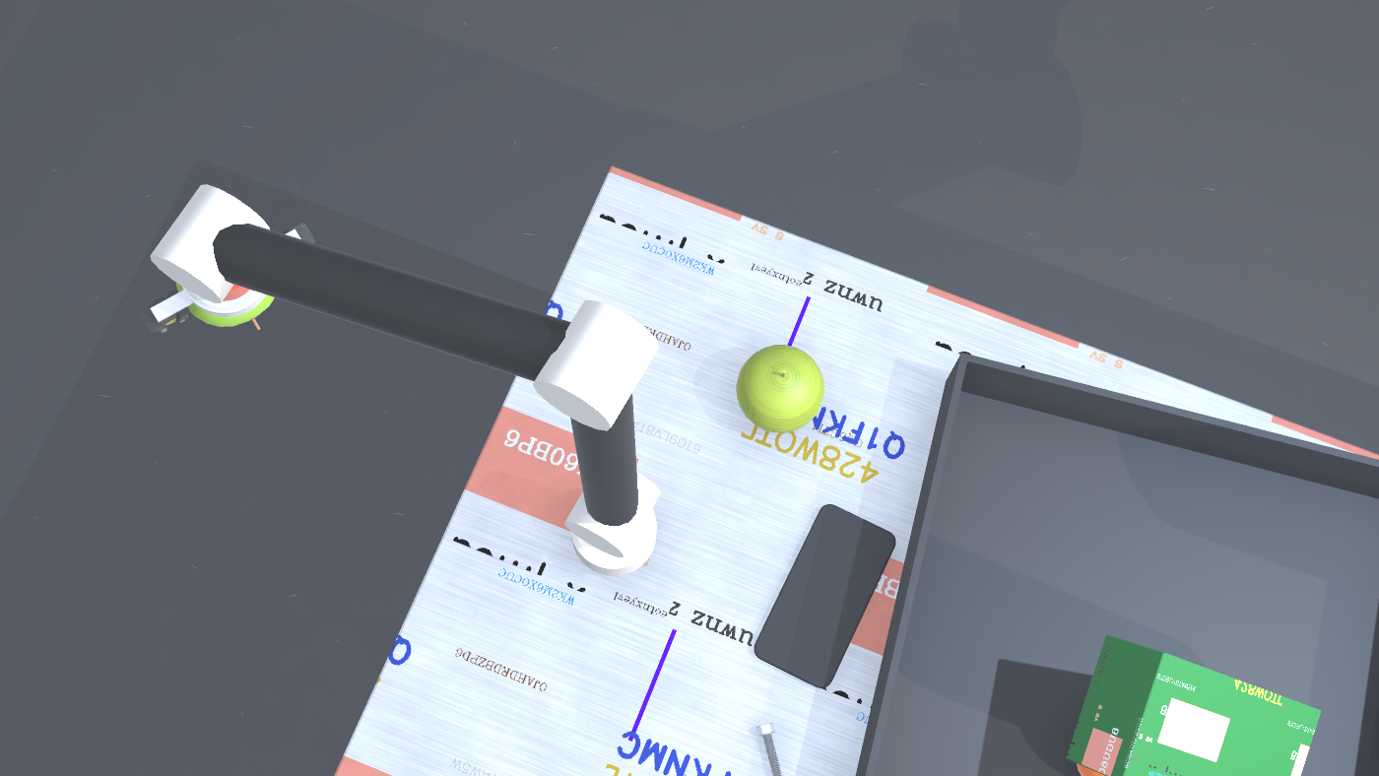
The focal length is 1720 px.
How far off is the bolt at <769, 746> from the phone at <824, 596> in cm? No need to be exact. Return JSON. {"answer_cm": 13}
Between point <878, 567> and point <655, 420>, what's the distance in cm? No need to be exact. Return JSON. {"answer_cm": 22}
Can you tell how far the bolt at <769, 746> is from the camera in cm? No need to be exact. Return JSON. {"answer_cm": 135}
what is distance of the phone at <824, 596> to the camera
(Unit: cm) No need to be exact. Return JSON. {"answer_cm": 139}
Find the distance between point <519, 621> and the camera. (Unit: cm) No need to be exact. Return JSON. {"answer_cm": 139}
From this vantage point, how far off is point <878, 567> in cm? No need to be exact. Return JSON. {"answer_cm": 140}
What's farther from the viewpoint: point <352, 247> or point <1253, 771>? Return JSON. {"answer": "point <352, 247>"}
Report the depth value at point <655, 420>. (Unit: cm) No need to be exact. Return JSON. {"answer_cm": 144}
